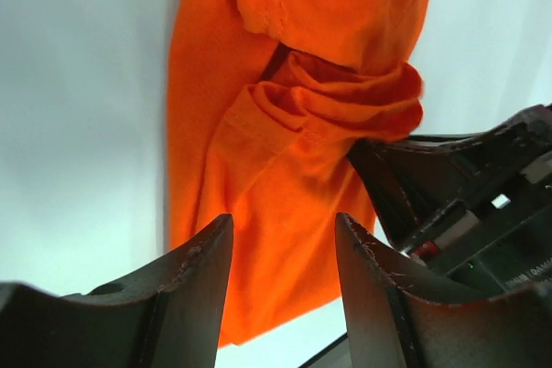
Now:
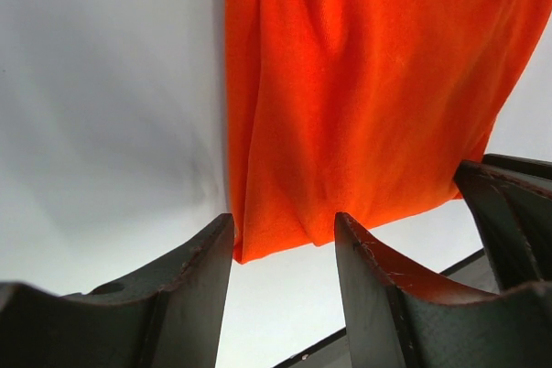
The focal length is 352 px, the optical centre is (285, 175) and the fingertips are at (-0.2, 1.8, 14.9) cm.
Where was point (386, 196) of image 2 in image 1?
[286, 302]
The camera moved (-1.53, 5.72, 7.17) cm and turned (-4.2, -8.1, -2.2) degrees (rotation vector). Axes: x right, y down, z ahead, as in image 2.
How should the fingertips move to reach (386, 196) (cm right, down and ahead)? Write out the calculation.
Same point in image 1: (286, 302)
Lens distortion: small
Without the rotation = (286, 302) rotated by (4.2, 8.1, 2.2) degrees = (331, 275)
Parallax in y = 275 - 196 = 79 px
Pixels from centre = 275 - 175 = 100 px
Depth = (focal length × move down - pixels from centre × move ahead) / parallax = (352 × 5.72 - 100 × 7.17) / 79 = (2013.44 - 717) / 79 = 1296.44 / 79 = 16.4 cm
Right of the camera = (x - centre x) × depth / focal length = (386 - 285) × 16.4 / 352 = 4.7 cm
Down from the camera = (y - centre y) × depth / focal length = (196 - 175) × 16.4 / 352 = 1.0 cm
Offset = (right, down, depth) - fingertips = (4.7, 1.0, 16.4) - (-0.2, 1.8, 14.9) = (4.9, -0.8, 1.5) cm
Would the fingertips close on that exact spot? maybe
